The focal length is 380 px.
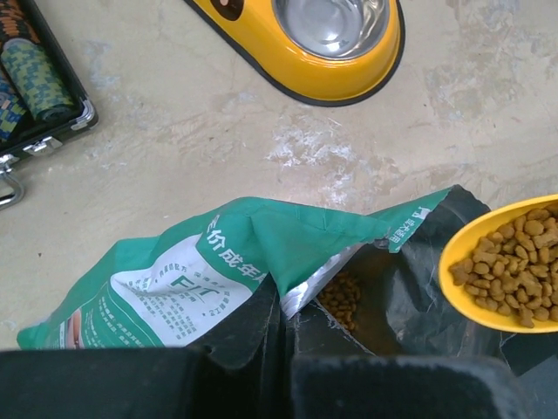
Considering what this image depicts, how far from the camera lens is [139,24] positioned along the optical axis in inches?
17.37

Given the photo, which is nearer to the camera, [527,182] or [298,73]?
[298,73]

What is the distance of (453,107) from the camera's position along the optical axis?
1.576 ft

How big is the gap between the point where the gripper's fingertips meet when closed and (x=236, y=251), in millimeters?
23

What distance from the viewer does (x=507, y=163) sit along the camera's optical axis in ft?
1.59

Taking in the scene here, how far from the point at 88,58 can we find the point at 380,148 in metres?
0.35

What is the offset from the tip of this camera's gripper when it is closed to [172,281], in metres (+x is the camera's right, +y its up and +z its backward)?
(-0.051, -0.006, -0.021)

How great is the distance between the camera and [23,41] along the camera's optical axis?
0.39m

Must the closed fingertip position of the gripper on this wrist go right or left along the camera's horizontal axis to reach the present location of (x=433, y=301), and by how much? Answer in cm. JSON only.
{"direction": "right", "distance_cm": 6.4}

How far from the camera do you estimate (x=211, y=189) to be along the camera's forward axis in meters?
0.43

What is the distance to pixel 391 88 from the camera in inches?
18.57

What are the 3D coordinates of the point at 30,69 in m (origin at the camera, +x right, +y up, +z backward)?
(-0.238, 0.134, -0.378)

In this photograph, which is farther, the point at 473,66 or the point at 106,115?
the point at 473,66

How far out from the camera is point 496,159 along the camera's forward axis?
482mm

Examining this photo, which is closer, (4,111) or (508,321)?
(508,321)

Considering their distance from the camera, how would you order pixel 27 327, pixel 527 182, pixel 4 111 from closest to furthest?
pixel 4 111 → pixel 27 327 → pixel 527 182

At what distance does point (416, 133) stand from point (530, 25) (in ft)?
0.82

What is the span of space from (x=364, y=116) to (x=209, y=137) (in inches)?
7.51

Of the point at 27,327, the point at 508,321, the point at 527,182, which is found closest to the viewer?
the point at 508,321

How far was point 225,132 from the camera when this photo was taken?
0.44m

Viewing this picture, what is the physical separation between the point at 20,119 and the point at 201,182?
0.18 metres

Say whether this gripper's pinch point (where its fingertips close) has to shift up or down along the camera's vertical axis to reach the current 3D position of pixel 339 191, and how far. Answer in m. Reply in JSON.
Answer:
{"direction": "up", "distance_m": 0.047}

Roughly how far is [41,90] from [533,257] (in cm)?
42.7

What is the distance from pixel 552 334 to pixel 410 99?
363 millimetres

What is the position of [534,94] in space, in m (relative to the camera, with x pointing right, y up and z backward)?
(0.361, 0.162, -0.498)

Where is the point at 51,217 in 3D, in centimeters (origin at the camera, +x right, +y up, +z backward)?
(-24.0, -0.9, -41.3)

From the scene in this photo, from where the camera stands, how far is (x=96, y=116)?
0.40 metres
